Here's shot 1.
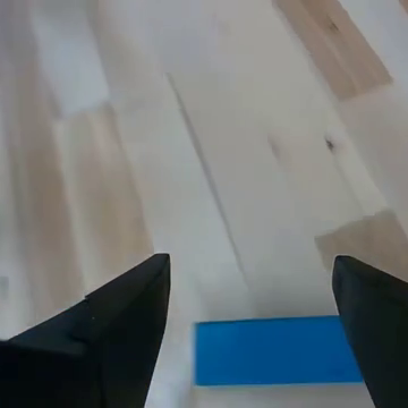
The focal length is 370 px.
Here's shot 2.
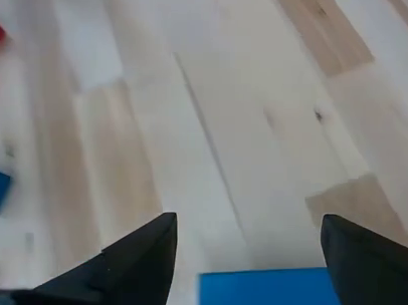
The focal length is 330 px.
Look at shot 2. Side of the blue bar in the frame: right.
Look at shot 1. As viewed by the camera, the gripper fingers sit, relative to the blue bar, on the left.
